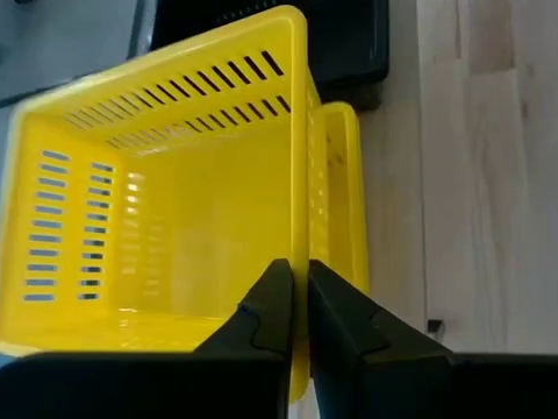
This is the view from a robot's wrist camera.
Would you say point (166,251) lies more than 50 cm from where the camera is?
No.
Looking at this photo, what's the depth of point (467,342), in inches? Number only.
12.4
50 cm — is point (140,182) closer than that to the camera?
Yes.
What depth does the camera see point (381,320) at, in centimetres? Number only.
6.9
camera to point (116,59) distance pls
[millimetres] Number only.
2160
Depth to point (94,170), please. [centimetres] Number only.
21.4
